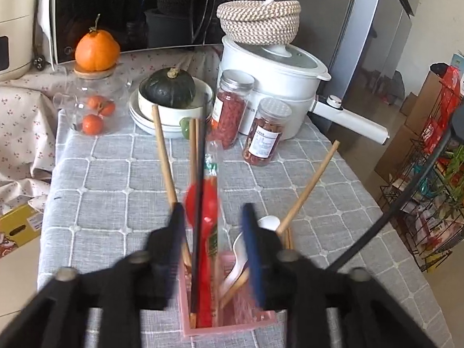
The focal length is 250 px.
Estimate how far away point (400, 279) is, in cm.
28.0
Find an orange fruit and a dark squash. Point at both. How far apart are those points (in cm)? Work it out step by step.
Orange fruit: at (91, 122), depth: about 42.1 cm
Dark squash: at (169, 86), depth: about 43.7 cm
Difference in the image plane: about 16.1 cm
Depth difference = 43.7 - 42.1 = 1.6 cm
Distance = sqrt(difference in the image plane^2 + depth difference^2) = sqrt(16.1^2 + 1.6^2) = 16.2 cm
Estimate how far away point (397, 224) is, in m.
0.520
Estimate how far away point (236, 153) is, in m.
0.476
